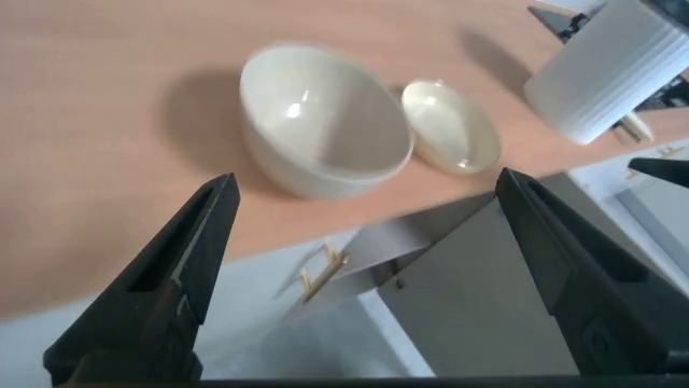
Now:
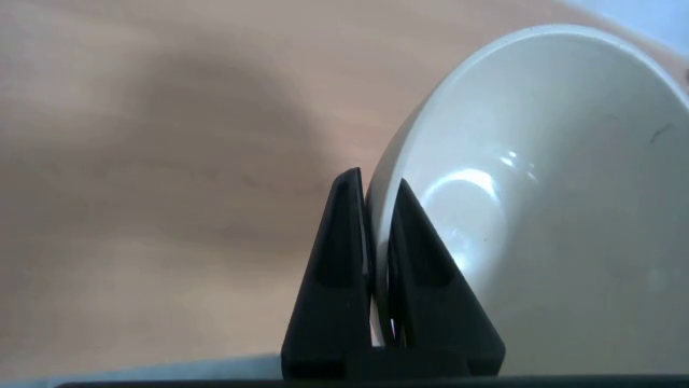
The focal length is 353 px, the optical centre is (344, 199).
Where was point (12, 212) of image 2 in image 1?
[36, 167]
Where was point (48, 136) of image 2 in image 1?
[41, 116]
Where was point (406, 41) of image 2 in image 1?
[299, 17]
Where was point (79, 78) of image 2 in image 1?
[47, 74]
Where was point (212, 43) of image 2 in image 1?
[144, 38]
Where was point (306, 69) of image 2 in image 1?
[226, 46]
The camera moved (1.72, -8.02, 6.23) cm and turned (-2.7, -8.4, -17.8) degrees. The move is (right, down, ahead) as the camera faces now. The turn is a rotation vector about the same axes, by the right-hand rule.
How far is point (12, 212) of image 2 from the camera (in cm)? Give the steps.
Same point in image 1: (36, 167)
Lens distortion: small
With the camera's turn undone = (36, 167) rotated by (2.7, 8.4, 17.8) degrees = (138, 78)
Disparity in y = 78 − 212 = -134 px
Pixels from centre = 78 − 199 = -121 px
Depth = (focal length × move down − pixels from centre × move ahead) ÷ disparity = (353 × (-8.02) − (-121) × 6.23) ÷ (-134) = (-2831.06 − (-753.83)) ÷ (-134) = -2077.23 ÷ (-134) = 15.5 cm
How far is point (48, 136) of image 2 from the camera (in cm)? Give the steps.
Same point in image 1: (41, 116)
Lens distortion: small
With the camera's turn undone = (41, 116) rotated by (2.7, 8.4, 17.8) degrees = (154, 33)
Disparity in x = 154 − 48 = 106 px
Pixels from centre = 154 − 344 = -190 px
Depth = (focal length × move right − pixels from centre × move ahead) ÷ disparity = (353 × 1.72 − (-190) × 6.23) ÷ 106 = (607.16 − (-1183.7)) ÷ 106 = 1790.86 ÷ 106 = 16.9 cm
